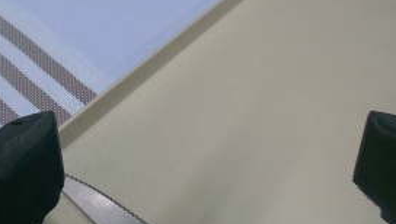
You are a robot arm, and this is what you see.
In this picture, how far from the camera is the point at [253, 179]?
=> 20.3 cm.
Depth ordering question: the point at [43, 41] in front of the point at [151, 203] relative to the camera? True or false?
=> False.
How far off is the point at [187, 50] from whoever took this picture?
=> 25.1 cm.
Give the 3D distance separating the point at [151, 203] and the point at [356, 218].
=> 13.0 cm.
The point at [253, 179] to the point at [157, 140], how far?
=> 6.8 cm.
How far is the point at [303, 185] to the point at [187, 50]?
=> 13.1 cm.
For this image, determine the depth of the point at [356, 218].
=> 19.9 cm.
